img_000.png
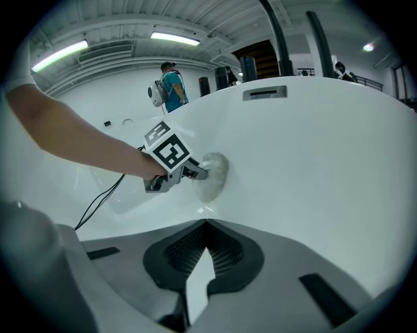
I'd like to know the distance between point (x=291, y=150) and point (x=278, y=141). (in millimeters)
33 millimeters
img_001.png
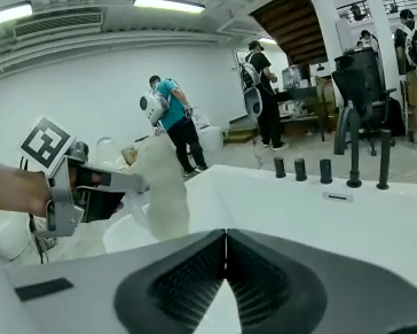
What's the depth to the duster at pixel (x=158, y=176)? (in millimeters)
270 millimeters
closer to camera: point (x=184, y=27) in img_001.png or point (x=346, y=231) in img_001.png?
point (x=346, y=231) in img_001.png
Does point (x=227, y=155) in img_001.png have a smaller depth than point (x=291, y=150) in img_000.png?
no
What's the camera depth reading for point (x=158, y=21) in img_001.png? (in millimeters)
2510 millimeters
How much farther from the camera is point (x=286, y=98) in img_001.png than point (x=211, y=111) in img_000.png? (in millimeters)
2016 millimeters
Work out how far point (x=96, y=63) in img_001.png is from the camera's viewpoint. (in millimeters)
2355 millimeters
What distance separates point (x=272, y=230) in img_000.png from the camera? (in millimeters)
218 millimeters
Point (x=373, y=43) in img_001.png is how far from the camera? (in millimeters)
2088 millimeters
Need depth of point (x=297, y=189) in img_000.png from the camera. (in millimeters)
171 millimeters
